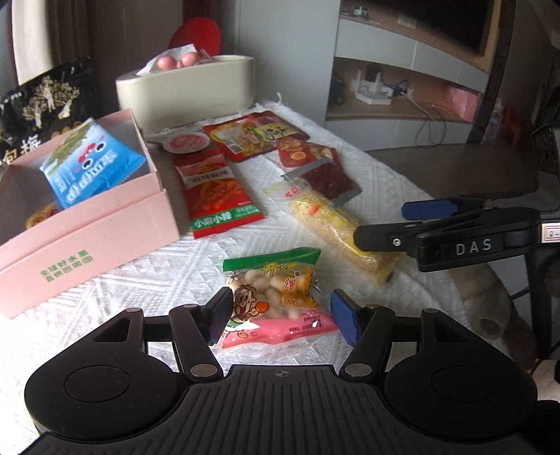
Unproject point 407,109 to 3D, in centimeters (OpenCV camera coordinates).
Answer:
(86.0, -82.4, 148.6)

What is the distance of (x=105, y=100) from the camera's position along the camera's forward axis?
591mm

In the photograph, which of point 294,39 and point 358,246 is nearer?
point 358,246

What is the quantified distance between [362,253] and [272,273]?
7.8cm

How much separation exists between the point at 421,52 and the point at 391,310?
1655 mm

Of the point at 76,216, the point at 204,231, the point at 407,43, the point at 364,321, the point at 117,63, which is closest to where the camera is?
the point at 364,321

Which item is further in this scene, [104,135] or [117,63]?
[117,63]

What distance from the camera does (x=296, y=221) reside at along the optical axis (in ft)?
0.772

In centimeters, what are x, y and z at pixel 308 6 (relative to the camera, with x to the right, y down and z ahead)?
(11.0, -89.3, 75.5)

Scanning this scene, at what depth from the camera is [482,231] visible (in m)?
0.103

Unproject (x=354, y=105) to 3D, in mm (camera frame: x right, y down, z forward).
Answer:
(426, -729, 1356)

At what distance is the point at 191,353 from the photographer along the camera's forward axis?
0.221ft

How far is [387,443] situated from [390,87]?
6.509 feet

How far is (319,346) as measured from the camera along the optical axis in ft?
0.504

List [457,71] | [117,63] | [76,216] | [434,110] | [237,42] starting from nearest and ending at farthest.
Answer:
1. [76,216]
2. [117,63]
3. [237,42]
4. [457,71]
5. [434,110]

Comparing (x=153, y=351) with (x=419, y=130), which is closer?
(x=153, y=351)

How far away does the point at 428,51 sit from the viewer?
1.101 metres

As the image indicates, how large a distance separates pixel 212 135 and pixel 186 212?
0.492 feet

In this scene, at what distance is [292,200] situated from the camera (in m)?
0.229

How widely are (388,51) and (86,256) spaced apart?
1475mm

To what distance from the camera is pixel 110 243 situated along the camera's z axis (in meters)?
0.167

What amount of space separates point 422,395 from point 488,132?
3103mm

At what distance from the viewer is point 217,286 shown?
18.2 centimetres
